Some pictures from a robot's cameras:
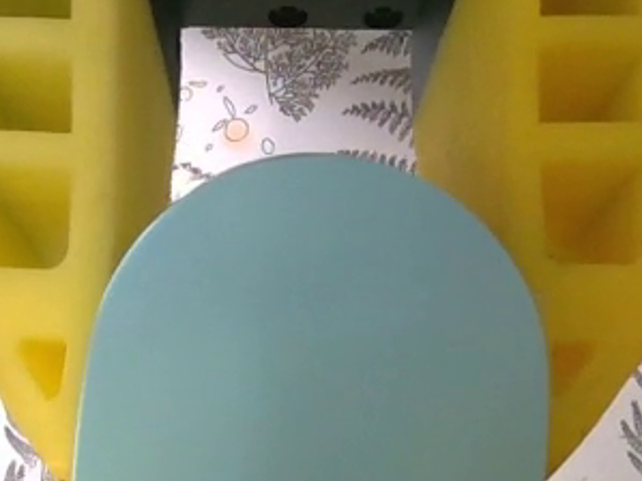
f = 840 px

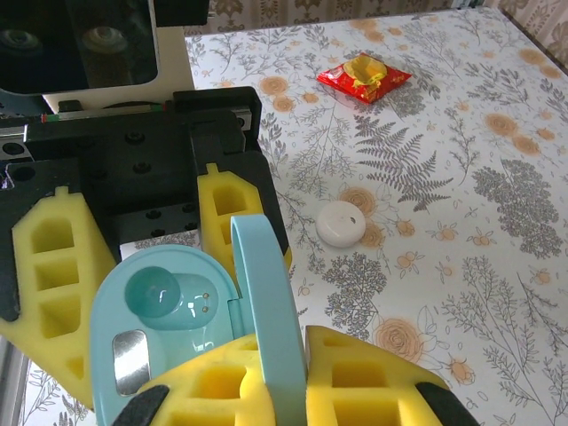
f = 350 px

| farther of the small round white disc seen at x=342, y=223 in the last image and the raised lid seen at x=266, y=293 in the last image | small round white disc |
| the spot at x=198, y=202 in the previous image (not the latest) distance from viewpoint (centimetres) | 7 |
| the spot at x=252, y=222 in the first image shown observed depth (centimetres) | 7 |
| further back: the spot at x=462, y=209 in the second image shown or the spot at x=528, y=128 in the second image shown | spot at x=528, y=128 in the second image shown |
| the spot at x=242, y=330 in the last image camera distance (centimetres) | 10 |
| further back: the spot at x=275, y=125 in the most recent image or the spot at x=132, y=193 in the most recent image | spot at x=275, y=125 in the most recent image |
